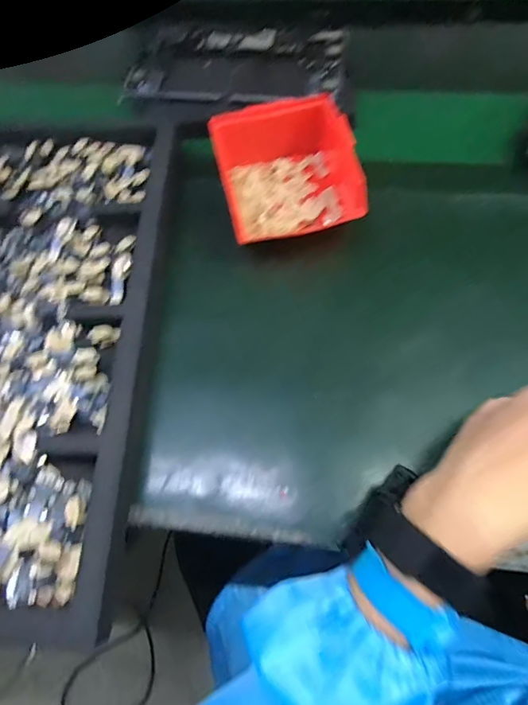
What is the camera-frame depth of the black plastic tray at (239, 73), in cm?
56.3
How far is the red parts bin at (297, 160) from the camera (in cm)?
44.8
